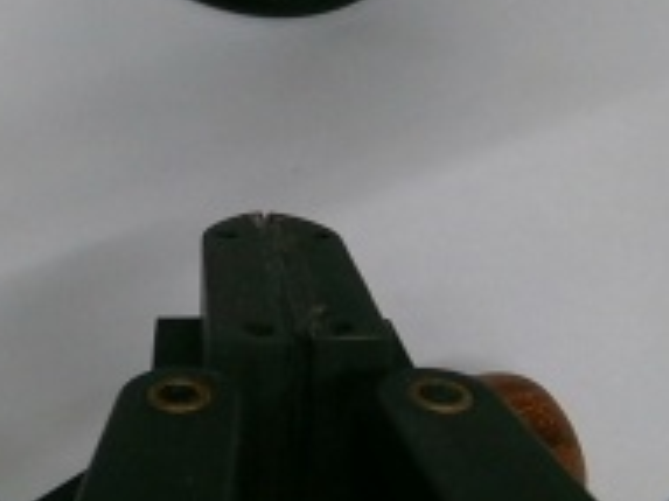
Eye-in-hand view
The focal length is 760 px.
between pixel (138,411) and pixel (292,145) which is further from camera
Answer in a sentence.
Comparing pixel (292,145) and pixel (138,411), the more distant object is pixel (292,145).
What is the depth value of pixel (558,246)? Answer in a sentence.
The estimated depth of pixel (558,246) from the camera is 0.171 meters.
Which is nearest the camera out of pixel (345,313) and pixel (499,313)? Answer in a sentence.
Between pixel (499,313) and pixel (345,313), the nearer to the camera turns out to be pixel (345,313).
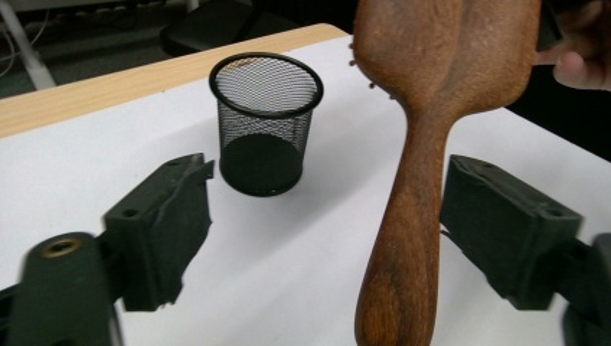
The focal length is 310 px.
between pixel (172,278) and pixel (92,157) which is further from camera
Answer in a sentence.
Comparing pixel (92,157) and pixel (172,278), the more distant object is pixel (92,157).
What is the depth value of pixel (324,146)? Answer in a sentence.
The estimated depth of pixel (324,146) from the camera is 0.351 meters.
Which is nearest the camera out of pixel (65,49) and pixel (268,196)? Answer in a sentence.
Between pixel (268,196) and pixel (65,49), the nearer to the camera turns out to be pixel (268,196).
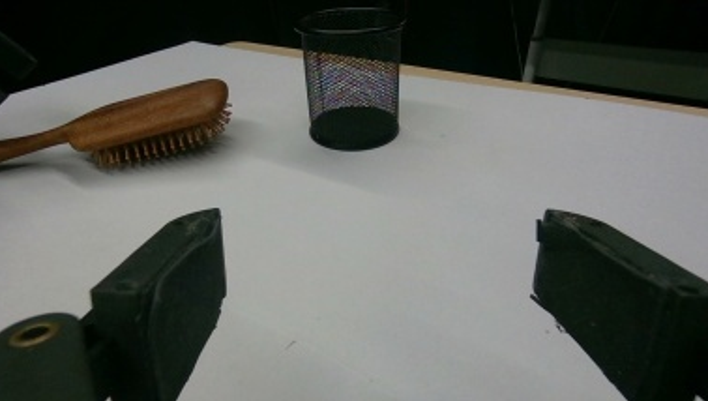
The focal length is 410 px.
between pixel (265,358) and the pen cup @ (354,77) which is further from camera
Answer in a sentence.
Comparing the pen cup @ (354,77) and pixel (265,358), the more distant object is the pen cup @ (354,77).
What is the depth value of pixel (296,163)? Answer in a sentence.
The estimated depth of pixel (296,163) from the camera is 0.336 meters.
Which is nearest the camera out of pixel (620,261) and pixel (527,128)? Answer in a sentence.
Between pixel (527,128) and pixel (620,261), the nearer to the camera turns out to be pixel (620,261).
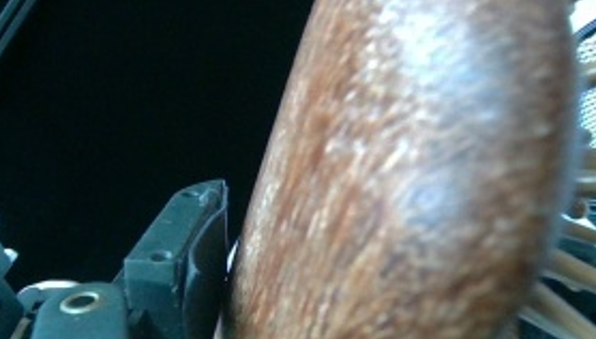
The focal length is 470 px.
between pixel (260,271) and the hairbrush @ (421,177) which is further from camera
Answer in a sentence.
Comparing the hairbrush @ (421,177) and pixel (260,271), the more distant object is pixel (260,271).
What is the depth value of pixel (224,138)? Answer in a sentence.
The estimated depth of pixel (224,138) from the camera is 1.316 meters.
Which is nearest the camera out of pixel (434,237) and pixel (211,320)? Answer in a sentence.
Between pixel (211,320) and pixel (434,237), the nearer to the camera turns out to be pixel (434,237).
